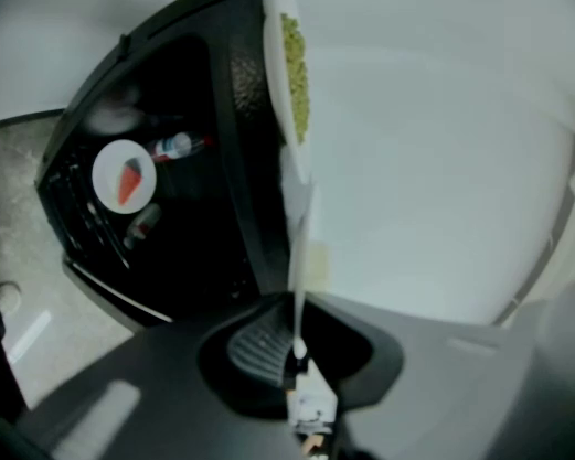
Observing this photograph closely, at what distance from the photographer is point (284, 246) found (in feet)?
0.421

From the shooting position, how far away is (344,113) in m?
0.354

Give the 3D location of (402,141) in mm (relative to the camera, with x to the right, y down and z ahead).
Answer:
(318, -238, 361)

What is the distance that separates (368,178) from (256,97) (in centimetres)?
44.2

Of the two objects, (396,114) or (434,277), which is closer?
(396,114)

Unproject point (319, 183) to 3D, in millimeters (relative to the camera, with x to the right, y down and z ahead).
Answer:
(94, -136, 469)

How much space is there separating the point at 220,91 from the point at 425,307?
3.684 ft

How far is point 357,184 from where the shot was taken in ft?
1.483

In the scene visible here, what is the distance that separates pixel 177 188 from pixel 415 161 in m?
0.730

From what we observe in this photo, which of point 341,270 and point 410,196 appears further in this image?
point 341,270

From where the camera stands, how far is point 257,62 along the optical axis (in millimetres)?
62

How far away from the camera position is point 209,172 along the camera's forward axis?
418 mm

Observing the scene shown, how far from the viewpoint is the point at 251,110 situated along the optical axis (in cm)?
7.1

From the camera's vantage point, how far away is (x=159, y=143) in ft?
1.084

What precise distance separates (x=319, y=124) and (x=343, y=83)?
0.416ft

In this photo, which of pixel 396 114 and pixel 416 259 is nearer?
pixel 396 114

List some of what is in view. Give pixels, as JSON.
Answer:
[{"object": "pale-block plate", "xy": [295, 249]}]

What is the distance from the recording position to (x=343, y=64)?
28.4 cm
